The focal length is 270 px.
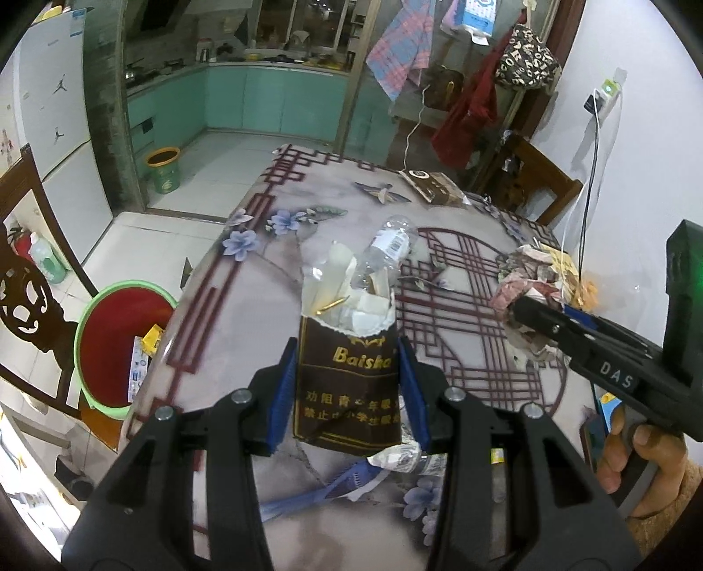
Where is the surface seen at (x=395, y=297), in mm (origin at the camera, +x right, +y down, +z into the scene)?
(68, 32, 399)

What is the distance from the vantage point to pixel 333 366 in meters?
0.099

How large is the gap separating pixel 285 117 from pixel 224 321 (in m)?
2.502

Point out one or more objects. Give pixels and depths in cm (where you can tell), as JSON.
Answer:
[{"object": "dark wooden chair", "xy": [30, 281]}, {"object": "empty clear bottle", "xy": [384, 252]}, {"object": "patterned table", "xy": [246, 316], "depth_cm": 32.2}, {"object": "torn brown cigarette pack", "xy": [349, 382], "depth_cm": 9.9}]

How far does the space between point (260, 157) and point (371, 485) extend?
231.3 cm

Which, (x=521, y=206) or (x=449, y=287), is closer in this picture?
(x=449, y=287)

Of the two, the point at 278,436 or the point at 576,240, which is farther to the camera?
the point at 576,240

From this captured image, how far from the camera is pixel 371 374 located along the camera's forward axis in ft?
0.325

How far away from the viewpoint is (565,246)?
26.43 inches

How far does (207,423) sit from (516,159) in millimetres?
1206

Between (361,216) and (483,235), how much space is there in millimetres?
301

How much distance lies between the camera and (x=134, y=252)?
1.162 meters

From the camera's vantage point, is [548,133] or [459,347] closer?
[459,347]

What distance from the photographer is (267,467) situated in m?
0.214

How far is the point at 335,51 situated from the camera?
2.067 metres

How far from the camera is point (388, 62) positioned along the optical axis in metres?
0.747

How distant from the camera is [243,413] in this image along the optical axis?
6.9cm

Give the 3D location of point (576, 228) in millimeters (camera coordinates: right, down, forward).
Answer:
(720, -150, 624)
